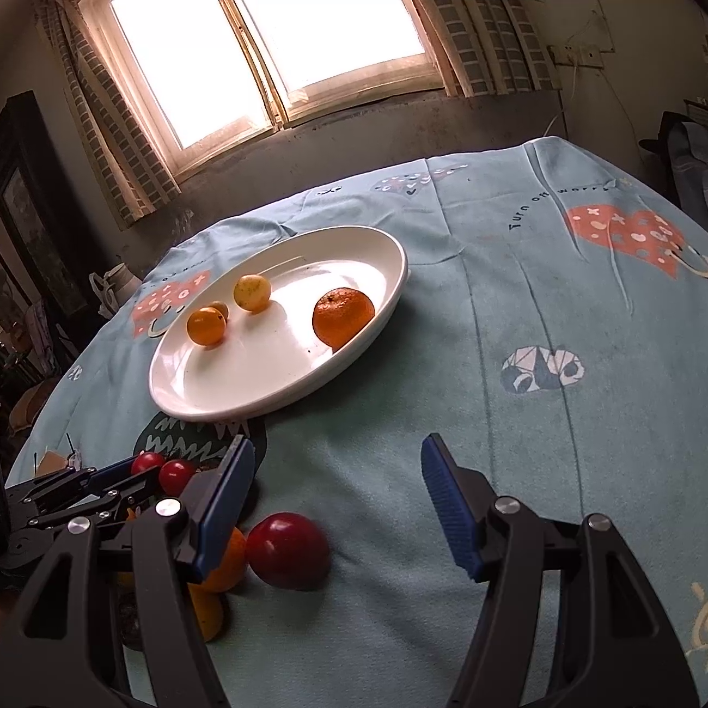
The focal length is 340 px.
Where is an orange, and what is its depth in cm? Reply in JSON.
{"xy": [342, 311], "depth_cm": 22.0}
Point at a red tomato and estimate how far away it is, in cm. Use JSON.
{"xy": [146, 461], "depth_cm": 20.6}
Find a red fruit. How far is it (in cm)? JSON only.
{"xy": [288, 549], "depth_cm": 12.6}
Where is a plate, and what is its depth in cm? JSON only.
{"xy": [269, 360], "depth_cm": 26.8}
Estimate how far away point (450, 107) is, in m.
0.778
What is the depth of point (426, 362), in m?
0.207
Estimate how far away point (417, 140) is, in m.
0.882
